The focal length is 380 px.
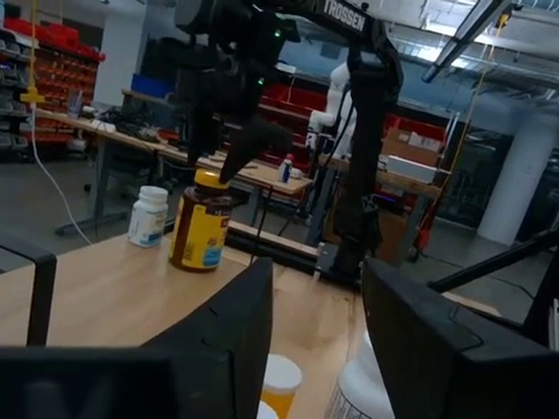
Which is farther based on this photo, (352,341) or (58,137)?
(58,137)

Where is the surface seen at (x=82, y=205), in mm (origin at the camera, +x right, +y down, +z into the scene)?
(-1701, -35, 3279)

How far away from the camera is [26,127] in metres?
4.067

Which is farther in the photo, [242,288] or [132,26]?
[132,26]

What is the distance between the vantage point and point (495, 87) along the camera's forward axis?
4987mm

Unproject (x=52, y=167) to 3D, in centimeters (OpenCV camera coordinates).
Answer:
(-248.5, -46.7, 417.6)

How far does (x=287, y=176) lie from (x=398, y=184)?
2.440 ft

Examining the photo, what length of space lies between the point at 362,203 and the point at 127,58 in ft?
17.323

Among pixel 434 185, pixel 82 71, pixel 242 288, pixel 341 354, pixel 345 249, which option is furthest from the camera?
pixel 82 71

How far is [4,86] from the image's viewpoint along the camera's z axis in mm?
3850

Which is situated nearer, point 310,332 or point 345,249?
point 310,332

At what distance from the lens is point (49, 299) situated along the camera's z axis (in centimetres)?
18.6

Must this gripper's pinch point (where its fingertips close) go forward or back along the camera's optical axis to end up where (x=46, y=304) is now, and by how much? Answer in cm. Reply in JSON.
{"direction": "forward", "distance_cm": 7.6}

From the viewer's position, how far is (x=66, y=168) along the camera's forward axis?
4.266m

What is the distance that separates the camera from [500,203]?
5.098 metres

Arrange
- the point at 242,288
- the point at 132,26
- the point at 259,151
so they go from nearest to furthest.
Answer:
the point at 242,288, the point at 259,151, the point at 132,26

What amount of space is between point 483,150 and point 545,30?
5.487 feet

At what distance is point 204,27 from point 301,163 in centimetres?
280.5

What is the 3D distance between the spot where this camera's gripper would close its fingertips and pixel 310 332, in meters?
0.466

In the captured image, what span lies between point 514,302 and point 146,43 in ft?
17.320

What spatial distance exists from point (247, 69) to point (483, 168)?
5.505 meters

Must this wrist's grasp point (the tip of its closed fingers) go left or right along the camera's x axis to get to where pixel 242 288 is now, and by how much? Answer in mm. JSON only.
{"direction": "left", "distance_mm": 21}

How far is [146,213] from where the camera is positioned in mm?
559

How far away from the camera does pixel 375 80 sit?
627mm

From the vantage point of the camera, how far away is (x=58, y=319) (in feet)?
1.144

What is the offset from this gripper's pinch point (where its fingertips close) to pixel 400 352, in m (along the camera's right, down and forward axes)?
(0.013, 0.010, -0.030)

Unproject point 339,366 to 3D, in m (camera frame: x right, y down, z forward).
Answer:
(0.078, 0.203, 0.483)
